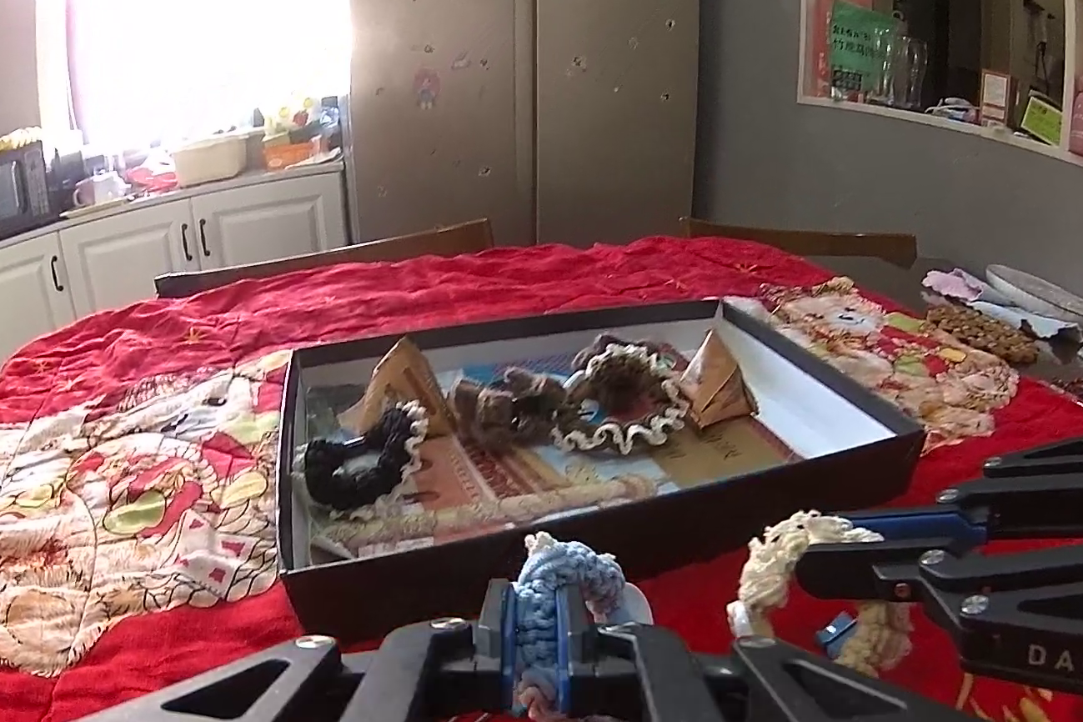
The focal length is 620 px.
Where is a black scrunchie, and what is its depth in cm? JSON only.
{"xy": [343, 490], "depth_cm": 27.8}
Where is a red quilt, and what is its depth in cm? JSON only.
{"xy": [92, 381], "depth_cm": 42.7}
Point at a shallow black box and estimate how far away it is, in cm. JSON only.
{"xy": [389, 584], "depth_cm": 21.8}
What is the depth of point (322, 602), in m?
0.212
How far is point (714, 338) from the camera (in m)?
0.348
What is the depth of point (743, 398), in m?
0.360
